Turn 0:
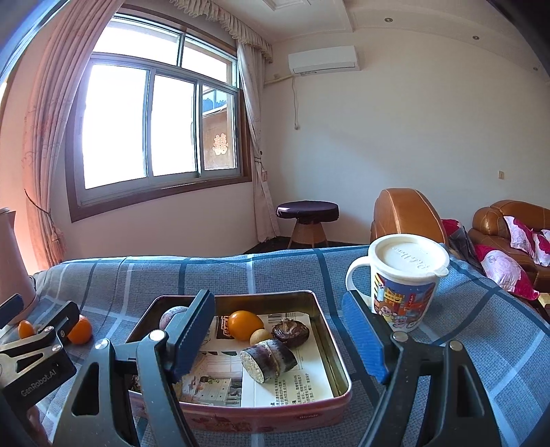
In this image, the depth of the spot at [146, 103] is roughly 107.1 cm.
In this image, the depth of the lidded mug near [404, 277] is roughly 17.3 cm.
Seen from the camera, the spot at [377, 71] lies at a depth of 160.7 cm.
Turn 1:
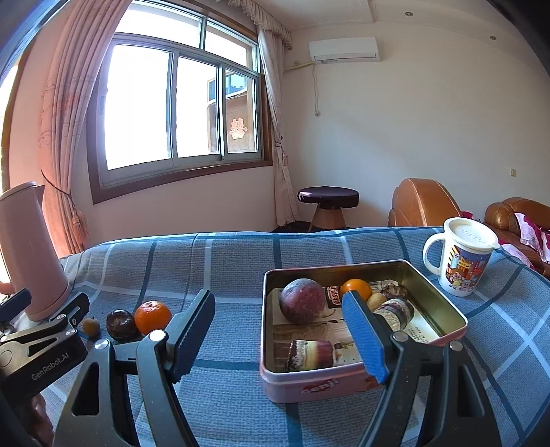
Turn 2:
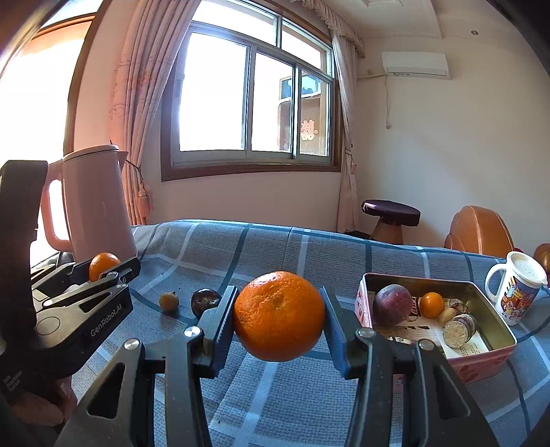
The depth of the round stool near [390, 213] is 168.5 cm.
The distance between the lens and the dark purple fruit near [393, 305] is 20.5 cm.
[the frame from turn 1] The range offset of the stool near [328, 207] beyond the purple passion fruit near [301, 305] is 173.3 cm.
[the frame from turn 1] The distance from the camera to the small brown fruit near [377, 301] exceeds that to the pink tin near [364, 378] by 9.3 cm.
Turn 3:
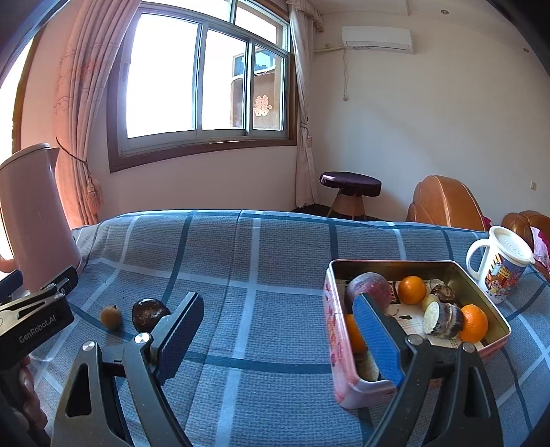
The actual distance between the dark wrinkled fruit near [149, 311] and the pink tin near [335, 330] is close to 17.6 cm.
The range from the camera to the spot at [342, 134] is 212.6 cm.
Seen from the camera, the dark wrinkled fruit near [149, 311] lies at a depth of 17.1 cm.
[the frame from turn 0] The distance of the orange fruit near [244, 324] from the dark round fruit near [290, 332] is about 5.1 cm.
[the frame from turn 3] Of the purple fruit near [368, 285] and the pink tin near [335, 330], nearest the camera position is the pink tin.
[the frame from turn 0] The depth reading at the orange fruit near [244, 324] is 21.8 cm.
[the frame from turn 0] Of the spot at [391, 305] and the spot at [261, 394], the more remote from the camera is the spot at [391, 305].
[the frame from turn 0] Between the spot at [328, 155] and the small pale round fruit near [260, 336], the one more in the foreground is the small pale round fruit near [260, 336].
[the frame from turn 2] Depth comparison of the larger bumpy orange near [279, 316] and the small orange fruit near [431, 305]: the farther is the small orange fruit.
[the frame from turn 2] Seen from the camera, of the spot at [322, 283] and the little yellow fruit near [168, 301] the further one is the spot at [322, 283].
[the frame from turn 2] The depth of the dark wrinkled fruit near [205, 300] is 23.1 cm.
